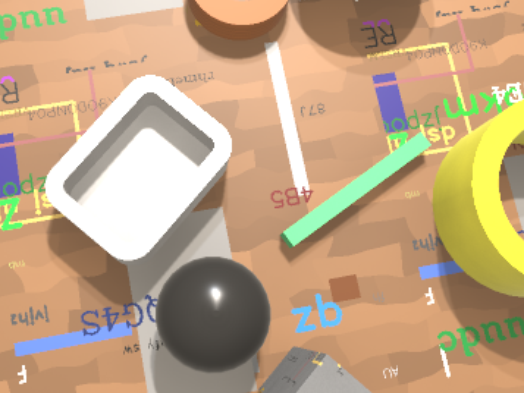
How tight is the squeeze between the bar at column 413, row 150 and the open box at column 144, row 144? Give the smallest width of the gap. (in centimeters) 4.6
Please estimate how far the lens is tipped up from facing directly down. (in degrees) 14
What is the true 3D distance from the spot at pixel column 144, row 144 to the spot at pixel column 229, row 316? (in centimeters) 11.3
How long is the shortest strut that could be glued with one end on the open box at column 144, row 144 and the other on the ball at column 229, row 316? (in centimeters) 1.6
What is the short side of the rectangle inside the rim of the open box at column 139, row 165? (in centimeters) 4.7
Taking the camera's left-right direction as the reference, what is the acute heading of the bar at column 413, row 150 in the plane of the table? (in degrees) 37
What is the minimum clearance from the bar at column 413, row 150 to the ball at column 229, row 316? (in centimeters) 3.1
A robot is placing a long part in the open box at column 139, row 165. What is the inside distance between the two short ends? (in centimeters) 7.0
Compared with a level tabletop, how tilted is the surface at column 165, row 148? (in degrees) 0
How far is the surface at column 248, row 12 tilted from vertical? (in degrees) 90
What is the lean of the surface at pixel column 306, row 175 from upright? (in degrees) 90
